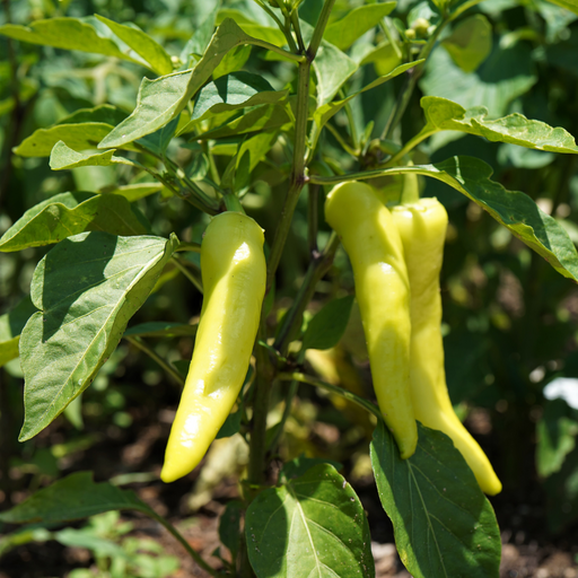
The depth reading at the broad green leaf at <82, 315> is 39 cm.
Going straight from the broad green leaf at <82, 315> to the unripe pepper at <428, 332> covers 17 cm.
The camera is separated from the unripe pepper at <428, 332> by 46 cm.
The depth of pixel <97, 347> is 38 cm.
